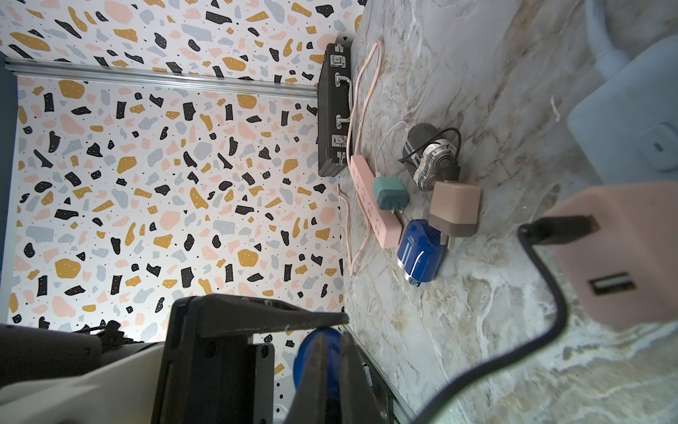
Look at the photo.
[request] Give the position of the grey shaver in the camera frame (x right, y down, z forward), in cm.
[reply] [9.8, -5.0, 24.2]
